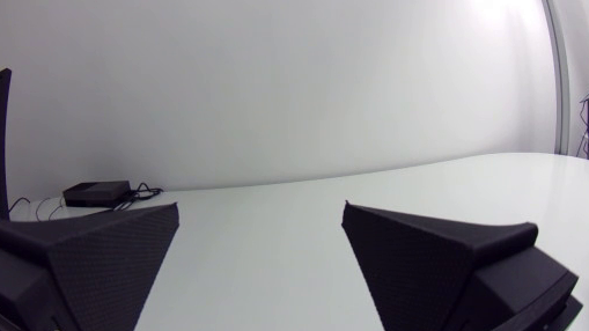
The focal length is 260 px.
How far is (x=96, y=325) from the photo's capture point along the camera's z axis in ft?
0.145

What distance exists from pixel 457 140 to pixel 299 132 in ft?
1.937

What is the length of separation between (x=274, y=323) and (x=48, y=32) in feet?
4.013

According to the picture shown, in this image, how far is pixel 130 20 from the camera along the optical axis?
0.635 meters

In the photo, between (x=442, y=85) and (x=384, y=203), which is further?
(x=442, y=85)

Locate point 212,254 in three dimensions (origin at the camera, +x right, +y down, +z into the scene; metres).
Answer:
(-0.143, 0.162, 0.439)

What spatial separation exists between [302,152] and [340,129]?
136 millimetres

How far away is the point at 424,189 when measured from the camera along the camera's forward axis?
631 millimetres

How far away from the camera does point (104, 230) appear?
54 millimetres

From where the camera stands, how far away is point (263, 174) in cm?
80.9

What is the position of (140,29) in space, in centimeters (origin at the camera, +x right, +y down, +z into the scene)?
(-48.1, -43.0, 64.9)

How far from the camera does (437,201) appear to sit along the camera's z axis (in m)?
0.542

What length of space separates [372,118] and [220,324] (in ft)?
2.283

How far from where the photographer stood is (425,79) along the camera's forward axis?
0.763 metres

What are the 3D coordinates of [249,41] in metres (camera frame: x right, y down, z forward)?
(-0.125, -0.361, 0.697)

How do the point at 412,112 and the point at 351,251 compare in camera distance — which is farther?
the point at 412,112

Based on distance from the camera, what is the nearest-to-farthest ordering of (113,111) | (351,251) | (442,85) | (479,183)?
1. (351,251)
2. (479,183)
3. (113,111)
4. (442,85)

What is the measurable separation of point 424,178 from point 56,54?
135.8 centimetres

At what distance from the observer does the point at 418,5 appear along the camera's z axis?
2.277 ft

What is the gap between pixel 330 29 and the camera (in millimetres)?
704

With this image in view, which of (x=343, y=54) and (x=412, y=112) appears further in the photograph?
(x=412, y=112)

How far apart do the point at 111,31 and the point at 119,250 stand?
36.44 inches

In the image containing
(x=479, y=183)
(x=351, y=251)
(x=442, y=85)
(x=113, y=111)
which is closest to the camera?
(x=351, y=251)
